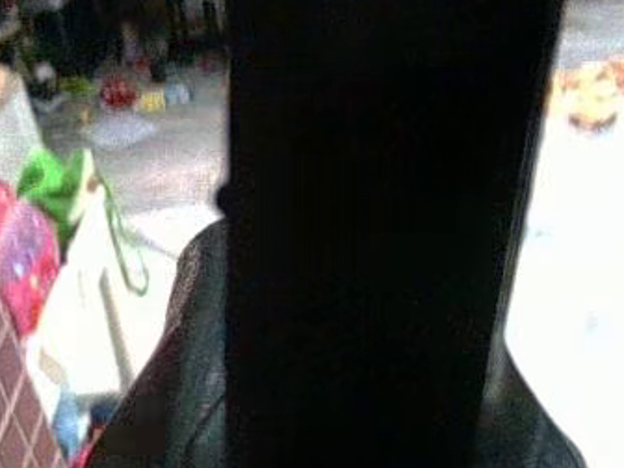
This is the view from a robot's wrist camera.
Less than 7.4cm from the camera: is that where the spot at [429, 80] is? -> yes
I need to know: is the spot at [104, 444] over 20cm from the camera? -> no
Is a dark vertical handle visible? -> yes
